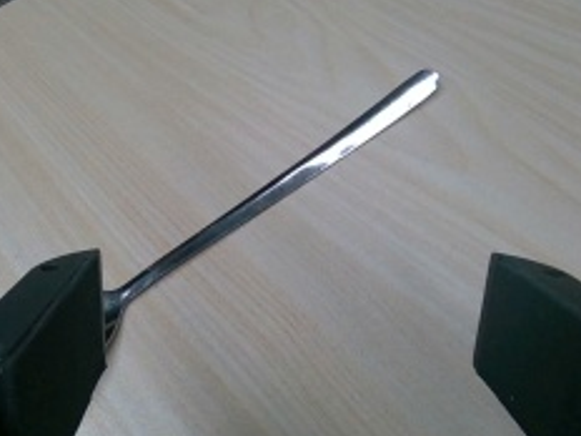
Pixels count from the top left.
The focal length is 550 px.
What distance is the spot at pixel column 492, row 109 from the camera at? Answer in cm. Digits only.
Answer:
19.7
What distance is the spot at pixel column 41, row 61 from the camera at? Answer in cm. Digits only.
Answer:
22.7
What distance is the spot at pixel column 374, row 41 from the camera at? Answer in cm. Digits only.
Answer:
21.9
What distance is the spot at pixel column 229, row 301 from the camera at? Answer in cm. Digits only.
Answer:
16.1
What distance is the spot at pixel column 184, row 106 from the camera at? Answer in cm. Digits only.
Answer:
20.7
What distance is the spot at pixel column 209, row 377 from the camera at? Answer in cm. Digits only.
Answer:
14.9
